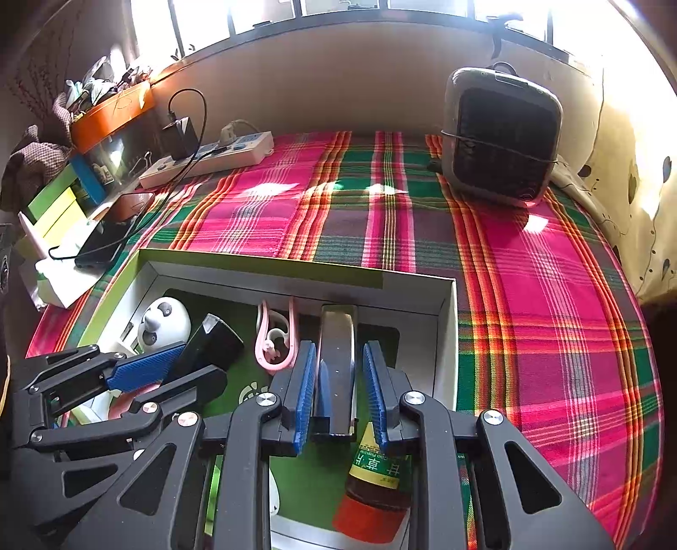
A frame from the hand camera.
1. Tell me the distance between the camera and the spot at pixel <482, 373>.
12.6 centimeters
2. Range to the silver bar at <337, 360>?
12.8 centimeters
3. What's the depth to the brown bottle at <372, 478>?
7.9 centimeters
